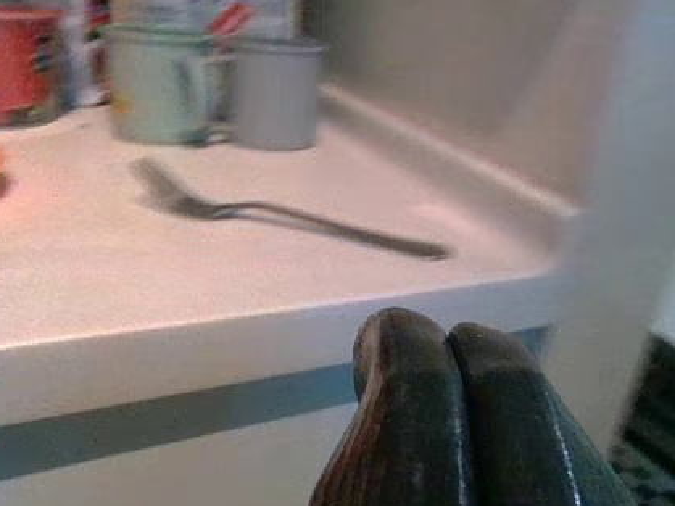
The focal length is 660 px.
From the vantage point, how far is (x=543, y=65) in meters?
0.370

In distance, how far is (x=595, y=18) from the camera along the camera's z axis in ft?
1.089

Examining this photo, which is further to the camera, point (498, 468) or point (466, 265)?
point (466, 265)

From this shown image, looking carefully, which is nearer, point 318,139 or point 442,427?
point 442,427

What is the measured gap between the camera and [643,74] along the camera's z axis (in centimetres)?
32.2

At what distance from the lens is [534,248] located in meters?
0.367

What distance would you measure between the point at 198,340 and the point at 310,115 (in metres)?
0.315

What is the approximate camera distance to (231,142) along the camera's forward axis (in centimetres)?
56.2

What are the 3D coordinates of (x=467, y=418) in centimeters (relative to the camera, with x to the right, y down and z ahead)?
(1.4, 1.8, 7.0)

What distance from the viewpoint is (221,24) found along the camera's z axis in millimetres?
591

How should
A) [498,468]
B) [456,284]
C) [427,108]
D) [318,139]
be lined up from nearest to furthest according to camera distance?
1. [498,468]
2. [456,284]
3. [427,108]
4. [318,139]

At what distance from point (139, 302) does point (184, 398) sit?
0.054 meters

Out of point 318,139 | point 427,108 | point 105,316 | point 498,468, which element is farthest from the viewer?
point 318,139

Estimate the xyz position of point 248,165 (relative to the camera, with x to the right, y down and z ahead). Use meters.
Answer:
(-0.066, -0.066, 0.505)

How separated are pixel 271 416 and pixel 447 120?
249 mm

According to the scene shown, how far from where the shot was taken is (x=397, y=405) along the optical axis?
2.64 inches

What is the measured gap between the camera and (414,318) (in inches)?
3.53

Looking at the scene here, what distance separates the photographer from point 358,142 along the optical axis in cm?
56.9

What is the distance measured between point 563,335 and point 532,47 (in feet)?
0.563

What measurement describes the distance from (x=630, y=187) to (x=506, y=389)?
320 mm

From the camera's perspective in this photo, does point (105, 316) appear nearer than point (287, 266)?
Yes

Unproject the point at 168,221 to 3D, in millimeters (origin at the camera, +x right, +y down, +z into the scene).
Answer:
(-96, -18, 382)

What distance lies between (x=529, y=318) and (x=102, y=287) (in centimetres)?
22.2
